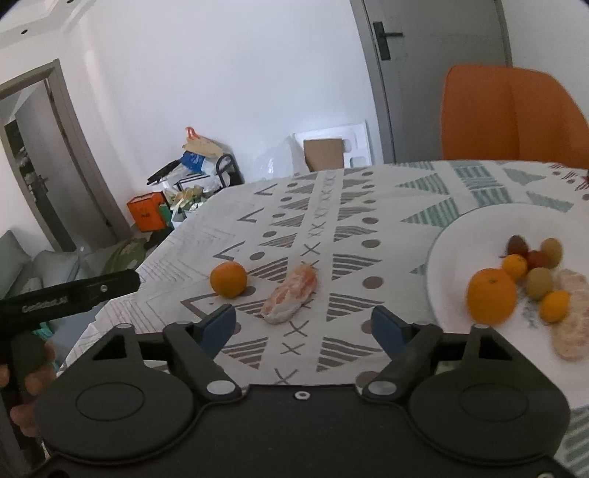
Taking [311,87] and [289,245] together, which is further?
[311,87]

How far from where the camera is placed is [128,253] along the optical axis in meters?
2.10

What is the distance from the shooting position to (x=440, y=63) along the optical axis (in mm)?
1113

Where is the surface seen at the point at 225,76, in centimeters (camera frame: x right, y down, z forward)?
(-49.5, -106.0, 146.1)

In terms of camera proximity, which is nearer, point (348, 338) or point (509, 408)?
point (509, 408)

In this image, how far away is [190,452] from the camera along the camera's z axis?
0.116 feet

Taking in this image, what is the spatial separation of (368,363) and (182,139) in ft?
6.81

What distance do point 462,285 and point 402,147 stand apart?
150.1 cm

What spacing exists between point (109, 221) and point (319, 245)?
2800mm

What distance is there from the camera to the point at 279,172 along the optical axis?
1.57m

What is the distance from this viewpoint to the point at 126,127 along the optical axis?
6.009ft

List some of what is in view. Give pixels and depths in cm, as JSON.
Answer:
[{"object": "white plate", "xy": [445, 257], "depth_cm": 19.6}, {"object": "patterned tablecloth", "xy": [331, 206], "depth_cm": 35.9}]

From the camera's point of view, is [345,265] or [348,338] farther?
[345,265]

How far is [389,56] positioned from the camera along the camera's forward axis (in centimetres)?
118.1

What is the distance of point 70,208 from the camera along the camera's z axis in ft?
6.72

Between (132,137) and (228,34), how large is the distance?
122.2 cm

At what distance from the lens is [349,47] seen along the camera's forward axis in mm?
1211

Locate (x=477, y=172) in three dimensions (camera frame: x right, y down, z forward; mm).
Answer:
(260, -105, 342)
